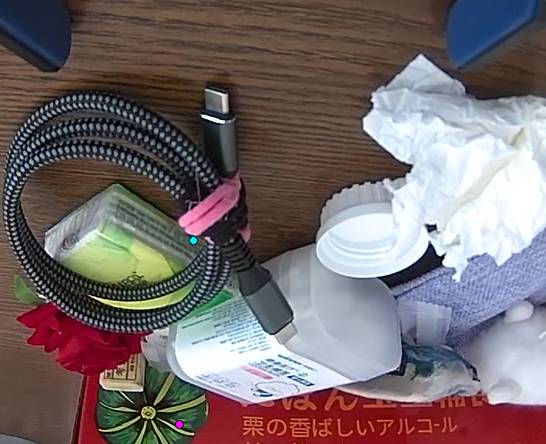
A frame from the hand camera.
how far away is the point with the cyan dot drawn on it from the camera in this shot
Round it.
~0.22 meters
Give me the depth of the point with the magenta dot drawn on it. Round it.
~0.28 meters
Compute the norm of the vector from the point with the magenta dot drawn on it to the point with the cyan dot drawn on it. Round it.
~0.12 meters
